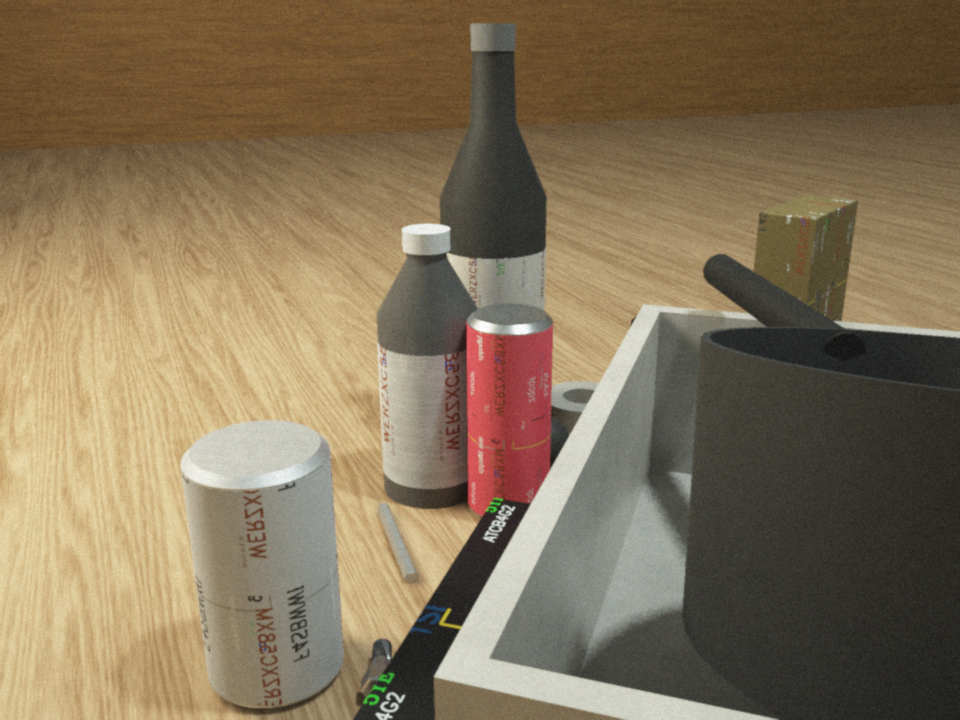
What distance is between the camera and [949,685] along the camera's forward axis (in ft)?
0.86

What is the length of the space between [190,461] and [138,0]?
2.32 meters

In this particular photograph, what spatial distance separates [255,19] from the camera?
2.49 metres

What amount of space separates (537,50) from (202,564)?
2.65m

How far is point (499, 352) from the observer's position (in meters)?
0.54

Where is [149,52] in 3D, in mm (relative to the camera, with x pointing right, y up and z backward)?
(-872, 812, -2413)

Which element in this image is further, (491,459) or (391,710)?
(491,459)

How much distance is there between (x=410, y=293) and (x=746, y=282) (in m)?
0.20

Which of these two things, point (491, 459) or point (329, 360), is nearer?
point (491, 459)

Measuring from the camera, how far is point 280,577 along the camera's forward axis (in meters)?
0.40

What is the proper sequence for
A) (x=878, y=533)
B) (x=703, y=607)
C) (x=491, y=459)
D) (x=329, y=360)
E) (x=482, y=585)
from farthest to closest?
(x=329, y=360)
(x=491, y=459)
(x=482, y=585)
(x=703, y=607)
(x=878, y=533)

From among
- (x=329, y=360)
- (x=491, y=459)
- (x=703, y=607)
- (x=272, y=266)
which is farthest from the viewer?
(x=272, y=266)

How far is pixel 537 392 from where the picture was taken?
0.56 meters

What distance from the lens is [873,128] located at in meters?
2.75

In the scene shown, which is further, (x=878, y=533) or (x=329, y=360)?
(x=329, y=360)

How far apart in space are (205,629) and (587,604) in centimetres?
18.2

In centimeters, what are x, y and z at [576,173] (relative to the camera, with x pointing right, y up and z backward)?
(20.6, 39.9, -195.4)

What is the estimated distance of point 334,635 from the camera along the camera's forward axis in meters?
0.44

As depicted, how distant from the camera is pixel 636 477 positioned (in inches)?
22.98

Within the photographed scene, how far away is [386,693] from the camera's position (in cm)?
38.2

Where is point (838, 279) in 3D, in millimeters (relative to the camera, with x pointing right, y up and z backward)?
(259, 58, -662)

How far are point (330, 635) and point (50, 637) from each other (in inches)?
6.38

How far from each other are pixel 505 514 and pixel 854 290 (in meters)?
0.74
